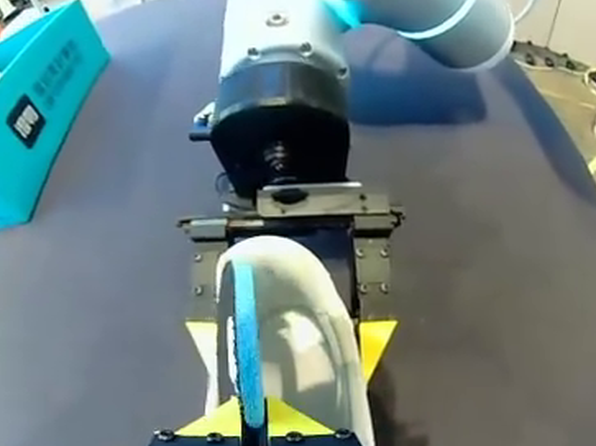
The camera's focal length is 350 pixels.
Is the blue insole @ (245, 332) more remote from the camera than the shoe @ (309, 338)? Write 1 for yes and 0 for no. 0
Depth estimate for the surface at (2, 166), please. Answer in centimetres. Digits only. 27.4
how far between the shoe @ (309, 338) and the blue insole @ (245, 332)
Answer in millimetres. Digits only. 40
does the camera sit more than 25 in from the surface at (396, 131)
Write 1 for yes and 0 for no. 0
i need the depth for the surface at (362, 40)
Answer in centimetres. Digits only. 43.2
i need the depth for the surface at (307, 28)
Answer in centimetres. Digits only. 21.3
